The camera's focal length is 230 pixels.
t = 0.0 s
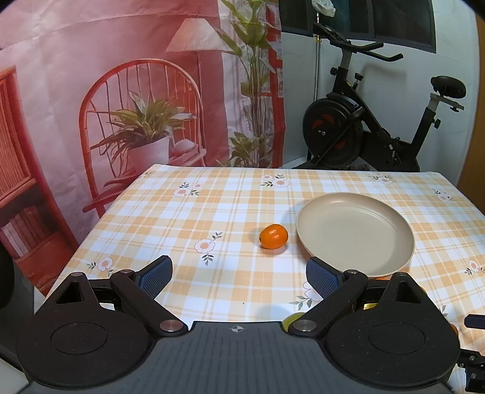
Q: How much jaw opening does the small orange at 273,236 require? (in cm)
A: 4.3 cm.
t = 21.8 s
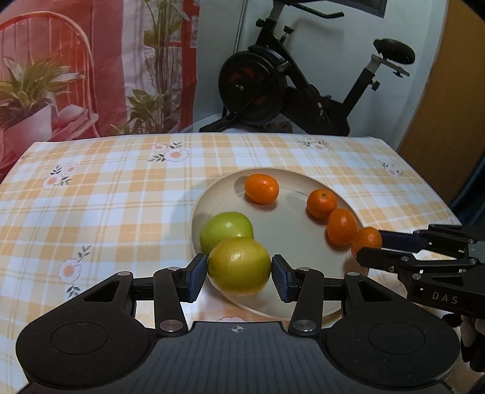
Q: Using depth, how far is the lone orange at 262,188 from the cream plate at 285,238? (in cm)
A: 6.3 cm.
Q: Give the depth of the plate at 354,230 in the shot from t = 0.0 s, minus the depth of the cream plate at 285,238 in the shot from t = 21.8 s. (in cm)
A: 8.8 cm.
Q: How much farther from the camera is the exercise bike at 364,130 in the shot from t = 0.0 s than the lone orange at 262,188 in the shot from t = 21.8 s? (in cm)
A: 89.6 cm.
